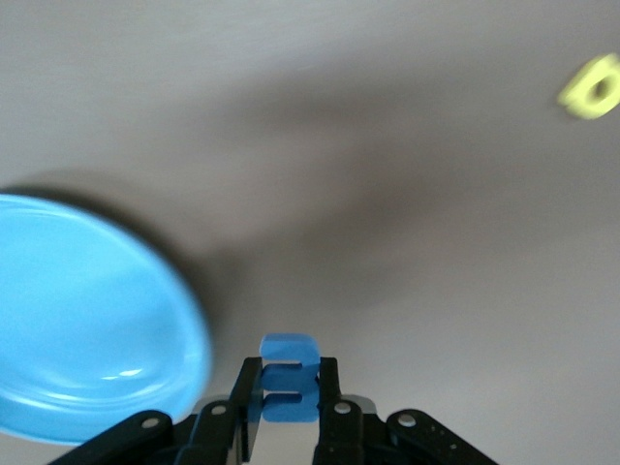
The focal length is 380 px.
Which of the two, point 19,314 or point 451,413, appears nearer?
point 19,314

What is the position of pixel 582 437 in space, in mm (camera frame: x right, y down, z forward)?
(229, 170, 317)

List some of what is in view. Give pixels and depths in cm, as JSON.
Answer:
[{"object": "blue plate", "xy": [88, 321], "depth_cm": 24.7}]

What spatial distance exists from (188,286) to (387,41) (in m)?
0.183

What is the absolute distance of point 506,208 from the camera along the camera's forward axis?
0.732 ft

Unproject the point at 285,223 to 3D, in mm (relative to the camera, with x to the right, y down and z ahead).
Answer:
(-17, -8, 225)

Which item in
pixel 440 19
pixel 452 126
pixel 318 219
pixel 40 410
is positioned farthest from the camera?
pixel 40 410

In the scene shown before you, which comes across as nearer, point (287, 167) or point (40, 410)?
point (287, 167)

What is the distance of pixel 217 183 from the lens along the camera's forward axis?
0.698 feet

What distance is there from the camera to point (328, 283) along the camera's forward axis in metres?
0.244

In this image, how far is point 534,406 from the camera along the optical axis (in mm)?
299

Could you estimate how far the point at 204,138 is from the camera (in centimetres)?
20.2

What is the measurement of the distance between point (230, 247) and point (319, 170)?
73 mm

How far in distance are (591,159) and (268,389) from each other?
0.213m

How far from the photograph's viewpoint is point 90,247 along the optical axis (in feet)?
0.722

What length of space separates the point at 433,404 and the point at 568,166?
0.199 meters

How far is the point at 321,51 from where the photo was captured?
184mm

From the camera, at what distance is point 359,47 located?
184mm
